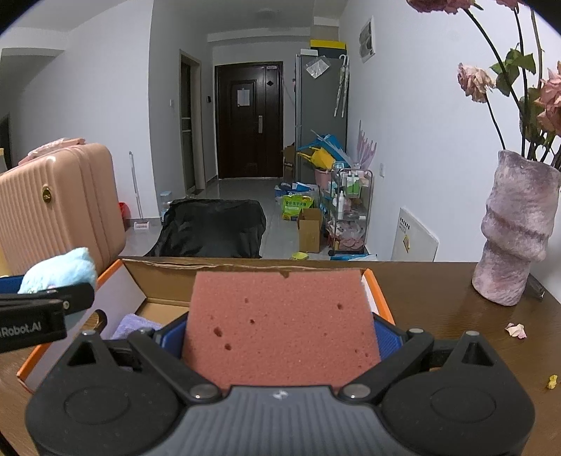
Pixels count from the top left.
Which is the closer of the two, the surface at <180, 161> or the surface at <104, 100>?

the surface at <104, 100>

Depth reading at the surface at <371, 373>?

0.06 m

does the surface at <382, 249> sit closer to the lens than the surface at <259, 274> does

nope

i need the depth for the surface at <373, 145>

1.70 m

